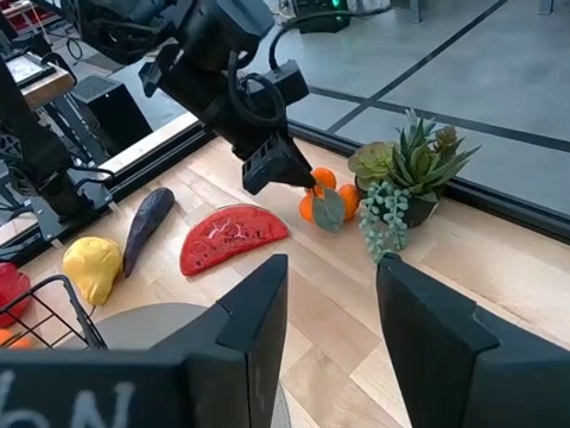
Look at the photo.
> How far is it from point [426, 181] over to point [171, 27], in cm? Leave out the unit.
29.3
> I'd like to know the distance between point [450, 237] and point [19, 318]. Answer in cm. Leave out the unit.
60.2
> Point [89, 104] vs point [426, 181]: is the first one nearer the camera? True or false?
false
